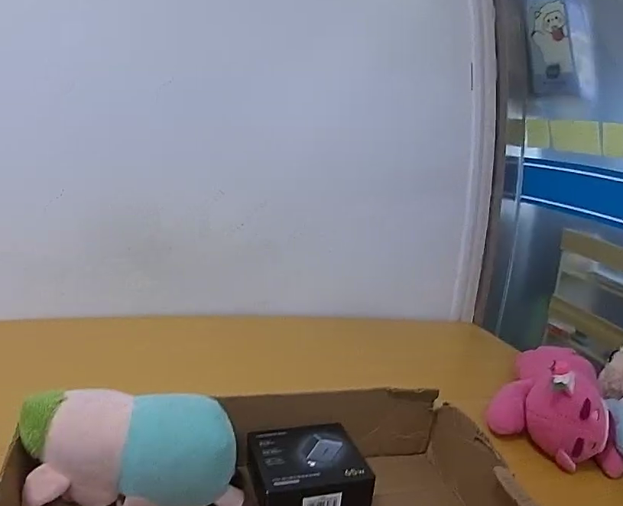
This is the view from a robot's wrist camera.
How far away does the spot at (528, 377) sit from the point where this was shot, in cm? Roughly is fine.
69 centimeters
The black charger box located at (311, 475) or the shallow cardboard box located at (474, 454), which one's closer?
the black charger box
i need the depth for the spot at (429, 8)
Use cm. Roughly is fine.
102 centimeters
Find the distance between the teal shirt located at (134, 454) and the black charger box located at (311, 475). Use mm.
151 millimeters
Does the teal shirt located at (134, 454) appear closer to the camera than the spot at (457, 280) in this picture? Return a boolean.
true
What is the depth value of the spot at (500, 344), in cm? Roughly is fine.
104 centimeters
